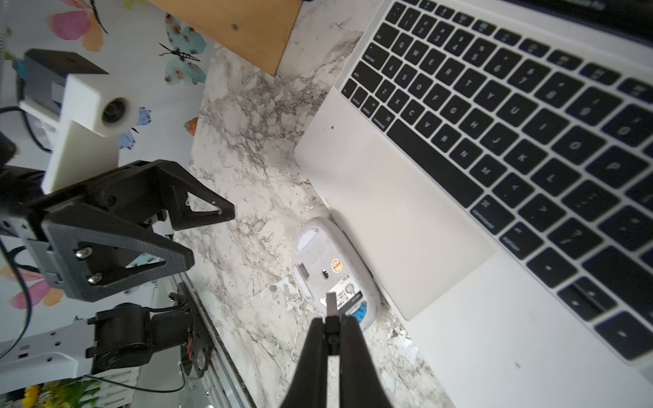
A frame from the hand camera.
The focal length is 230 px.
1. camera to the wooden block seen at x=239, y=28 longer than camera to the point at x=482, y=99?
yes
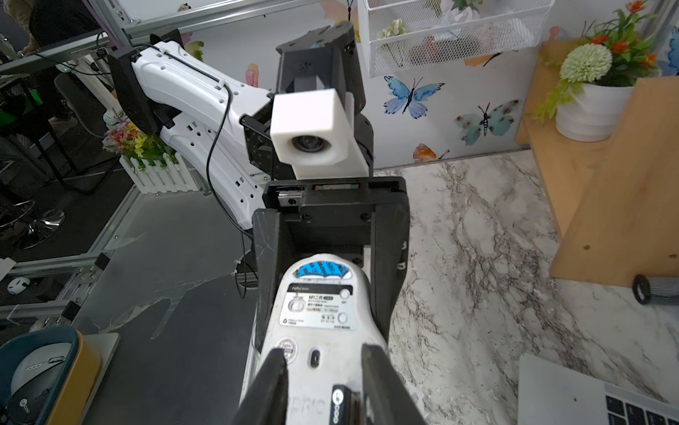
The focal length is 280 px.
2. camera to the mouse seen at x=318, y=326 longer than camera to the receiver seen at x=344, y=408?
yes
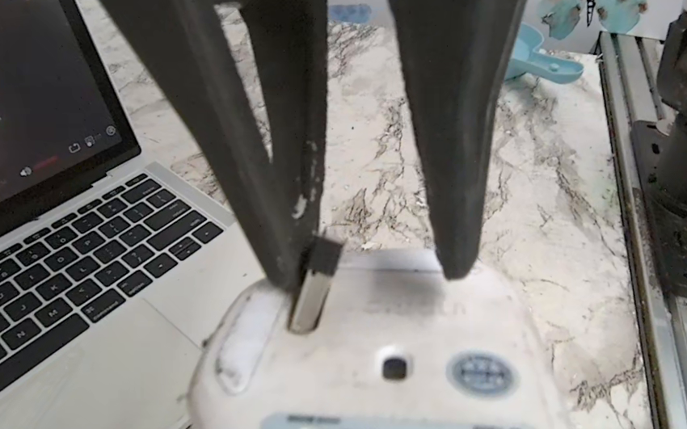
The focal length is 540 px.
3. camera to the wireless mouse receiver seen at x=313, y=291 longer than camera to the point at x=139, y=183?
no
